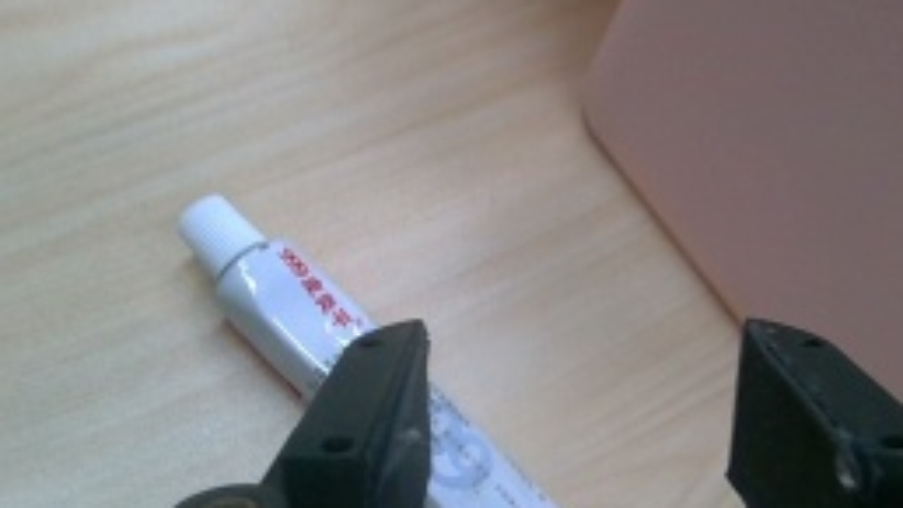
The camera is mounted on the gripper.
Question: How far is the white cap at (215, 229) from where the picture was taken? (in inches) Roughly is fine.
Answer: approximately 7 in

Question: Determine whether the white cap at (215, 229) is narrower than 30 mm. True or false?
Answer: true

